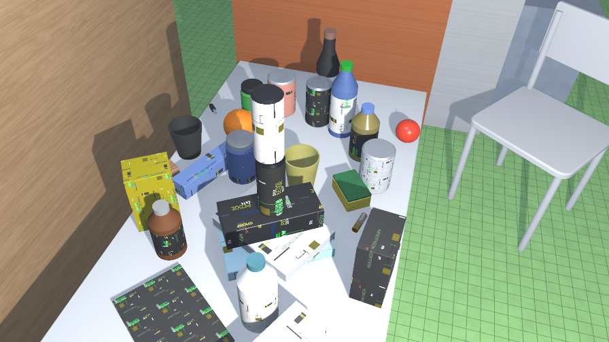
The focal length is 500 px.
more distant: the spot at pixel (393,311) or the can at (271,188):
The spot at pixel (393,311)
the spot at pixel (126,268) distance to camera:
96.7 cm
viewer distance to the spot at pixel (329,90):
122.8 cm
the bottle at (363,129) camera range:
113.8 cm
the box at (262,227) distance to camera:
92.9 cm
d(the bottle at (363,129), the spot at pixel (272,235)):
34.6 cm
the box at (262,227) to the can at (271,188) straight line:
9.3 cm
